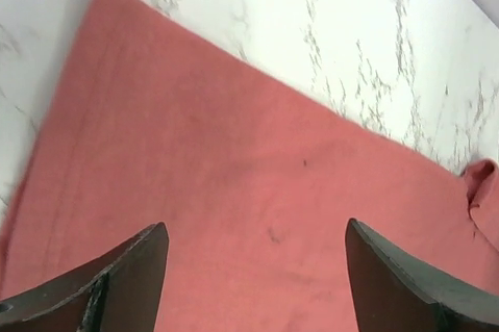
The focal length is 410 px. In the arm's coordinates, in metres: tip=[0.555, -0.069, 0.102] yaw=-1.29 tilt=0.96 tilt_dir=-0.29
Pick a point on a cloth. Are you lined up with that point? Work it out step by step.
Cloth: pixel (164, 129)
Going straight down, the gripper lands at: (158, 201)
Offset right in the image ≈ 0.004 m
Offset up in the image ≈ 0.037 m
Image right, in the arm's axes = (cos(yaw), sin(yaw)) = (cos(-1.29), sin(-1.29)) = (0.277, -0.961)
Image up, in the arm's axes = (-sin(yaw), cos(yaw)) = (0.961, 0.277)
Move = offset right × image right + offset up × image up = 0.004 × (0.277, -0.961) + 0.037 × (0.961, 0.277) = (0.037, 0.006) m
Goal = tip + move = (0.555, -0.069) + (0.037, 0.006) = (0.592, -0.063) m
Distance to move = √(0.037² + 0.006²) = 0.037 m
Lined up (within 0.02 m)? 0.037 ≥ 0.02, so no
